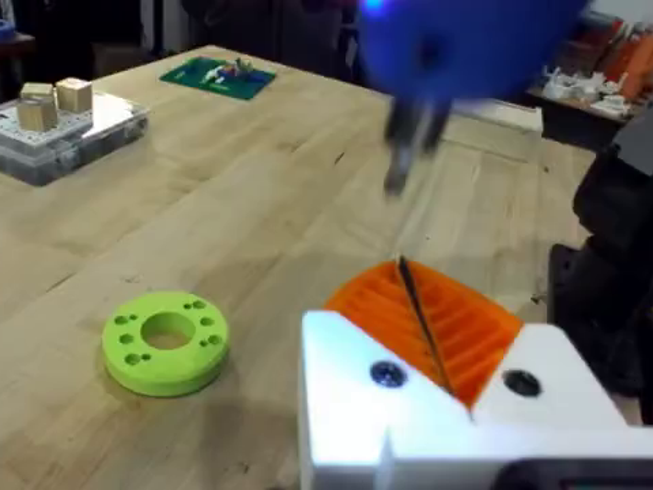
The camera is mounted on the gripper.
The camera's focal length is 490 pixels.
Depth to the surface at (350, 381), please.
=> 4.4 inches
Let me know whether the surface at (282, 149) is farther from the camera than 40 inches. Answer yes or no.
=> no
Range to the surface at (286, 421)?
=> 12.5 inches
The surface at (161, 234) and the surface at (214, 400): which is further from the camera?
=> the surface at (161, 234)
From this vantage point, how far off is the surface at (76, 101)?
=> 21.7 inches
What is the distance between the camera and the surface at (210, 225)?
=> 19.0 inches
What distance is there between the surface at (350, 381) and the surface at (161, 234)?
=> 15.0 inches
